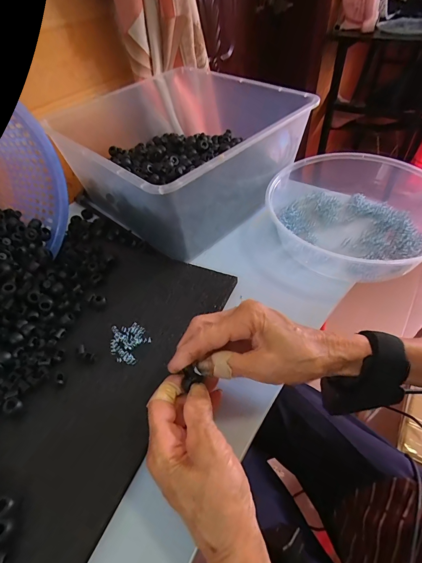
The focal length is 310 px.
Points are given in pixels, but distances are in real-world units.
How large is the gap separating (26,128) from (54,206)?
9.8cm

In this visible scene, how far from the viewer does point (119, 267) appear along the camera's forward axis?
1.346ft

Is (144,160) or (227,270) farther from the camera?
(144,160)

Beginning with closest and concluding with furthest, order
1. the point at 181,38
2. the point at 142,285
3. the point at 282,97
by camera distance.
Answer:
the point at 142,285
the point at 282,97
the point at 181,38

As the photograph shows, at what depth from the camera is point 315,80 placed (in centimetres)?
138.2

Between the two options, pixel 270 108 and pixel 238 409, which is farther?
pixel 270 108

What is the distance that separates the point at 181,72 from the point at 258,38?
810 mm

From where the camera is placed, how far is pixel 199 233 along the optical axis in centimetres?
41.2

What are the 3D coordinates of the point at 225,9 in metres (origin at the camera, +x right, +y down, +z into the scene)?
(0.046, -0.868, 0.985)

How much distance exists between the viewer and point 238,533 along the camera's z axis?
192mm

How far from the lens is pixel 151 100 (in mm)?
560

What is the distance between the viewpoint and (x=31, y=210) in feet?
1.42

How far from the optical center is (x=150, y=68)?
20.71 inches

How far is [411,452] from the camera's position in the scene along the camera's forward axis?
1.593 feet

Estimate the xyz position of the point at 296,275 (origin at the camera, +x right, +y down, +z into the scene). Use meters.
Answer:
(0.113, -0.008, 0.405)

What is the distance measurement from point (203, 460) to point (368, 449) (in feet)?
1.02

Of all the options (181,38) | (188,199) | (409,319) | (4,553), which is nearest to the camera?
(4,553)

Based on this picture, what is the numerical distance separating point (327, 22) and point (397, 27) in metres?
0.36

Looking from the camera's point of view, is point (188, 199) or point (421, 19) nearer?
point (188, 199)

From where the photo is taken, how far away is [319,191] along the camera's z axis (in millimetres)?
520

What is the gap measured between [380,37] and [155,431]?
5.609 ft

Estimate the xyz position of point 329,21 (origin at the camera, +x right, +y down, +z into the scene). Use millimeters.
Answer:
(459, -1008, 1194)

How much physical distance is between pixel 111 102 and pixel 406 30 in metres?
1.45
